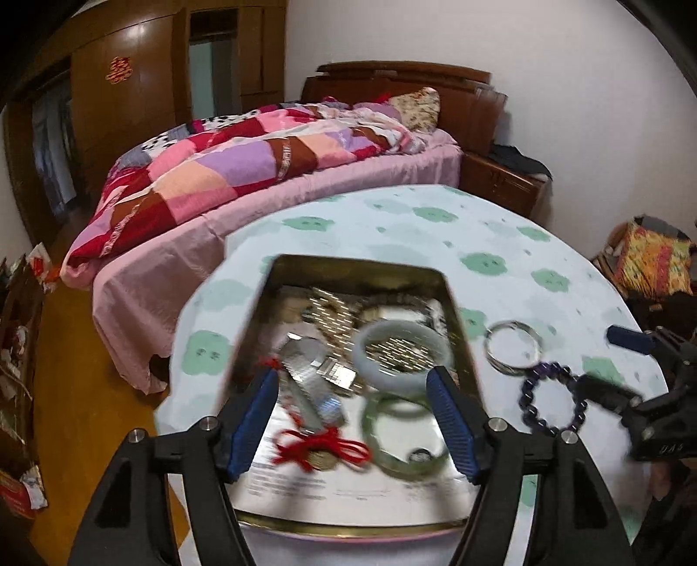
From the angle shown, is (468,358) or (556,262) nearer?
(468,358)

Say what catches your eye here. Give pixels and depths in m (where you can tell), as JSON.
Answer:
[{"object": "red knotted cord charm", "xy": [320, 446]}, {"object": "bed", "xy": [270, 174], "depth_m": 0.788}, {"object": "silver watch", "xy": [312, 375], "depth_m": 0.164}, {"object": "translucent green bangle", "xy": [407, 440]}, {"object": "pale grey-white jade bangle", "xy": [402, 355]}, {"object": "purple bracelet", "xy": [553, 399]}]

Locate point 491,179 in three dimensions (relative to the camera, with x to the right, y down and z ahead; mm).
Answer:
(836, -723, 1326)

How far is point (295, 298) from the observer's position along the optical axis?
0.786 feet

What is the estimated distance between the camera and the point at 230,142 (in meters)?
0.831

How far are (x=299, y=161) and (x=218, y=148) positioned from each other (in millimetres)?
317

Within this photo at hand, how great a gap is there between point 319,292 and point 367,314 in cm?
4.7

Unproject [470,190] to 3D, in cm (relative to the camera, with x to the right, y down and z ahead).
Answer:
(74.9, -69.2, 146.6)

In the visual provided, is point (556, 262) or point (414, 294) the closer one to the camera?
point (414, 294)

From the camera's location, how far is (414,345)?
0.667 feet

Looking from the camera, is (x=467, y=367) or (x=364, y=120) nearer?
(x=467, y=367)

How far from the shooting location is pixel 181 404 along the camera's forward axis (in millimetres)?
162

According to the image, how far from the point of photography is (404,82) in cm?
148.4

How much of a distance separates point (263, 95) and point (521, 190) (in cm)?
305.0

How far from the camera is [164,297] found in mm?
633

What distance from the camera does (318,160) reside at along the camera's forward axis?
90.6cm

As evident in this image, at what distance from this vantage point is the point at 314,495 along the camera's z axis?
124mm

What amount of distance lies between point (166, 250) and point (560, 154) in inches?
83.27
